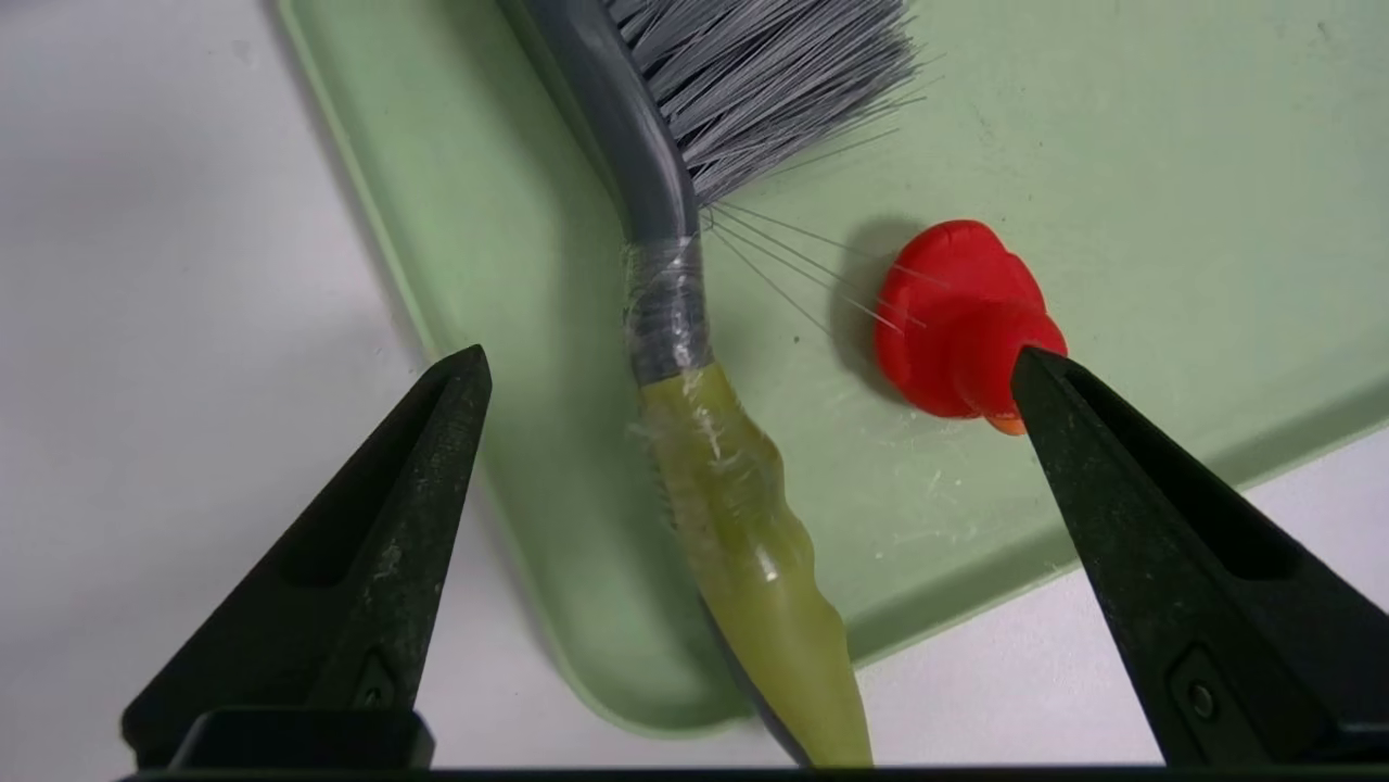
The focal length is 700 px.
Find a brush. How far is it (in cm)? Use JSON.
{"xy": [695, 273], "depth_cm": 15.0}
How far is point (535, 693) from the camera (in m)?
0.186
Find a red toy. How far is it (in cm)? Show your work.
Pixel: (960, 320)
Endpoints: (923, 409), (1011, 252)
Size in pixels = √((1011 - 923)² + (409 - 252)²) = 180 px
True size ≈ 4.5 cm
Depth = focal length × true size / size in pixels = 700 × 4.5 / 180 = 17.5 cm
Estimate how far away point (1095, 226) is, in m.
0.199
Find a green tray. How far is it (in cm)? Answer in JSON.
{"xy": [1085, 163], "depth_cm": 19.7}
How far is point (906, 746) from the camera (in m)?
0.201
